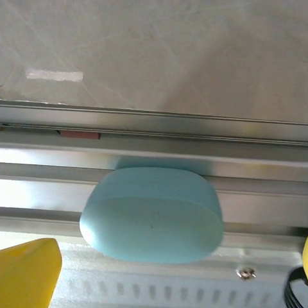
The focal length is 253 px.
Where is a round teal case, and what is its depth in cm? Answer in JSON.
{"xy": [152, 223], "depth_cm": 10.1}
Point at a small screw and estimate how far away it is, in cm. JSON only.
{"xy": [247, 274], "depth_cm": 14.7}
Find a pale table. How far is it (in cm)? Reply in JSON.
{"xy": [199, 52], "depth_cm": 8.4}
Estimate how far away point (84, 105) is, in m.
0.097
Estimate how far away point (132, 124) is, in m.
0.103
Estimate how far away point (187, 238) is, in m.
0.104
